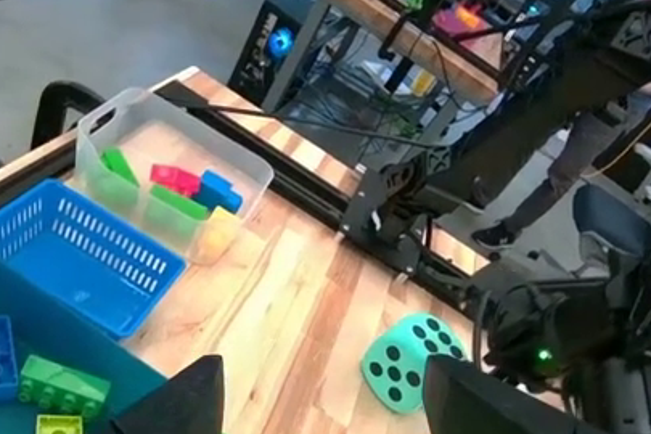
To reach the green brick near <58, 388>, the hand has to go left.
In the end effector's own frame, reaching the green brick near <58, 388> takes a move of 178 mm left, 149 mm down and 237 mm forward.
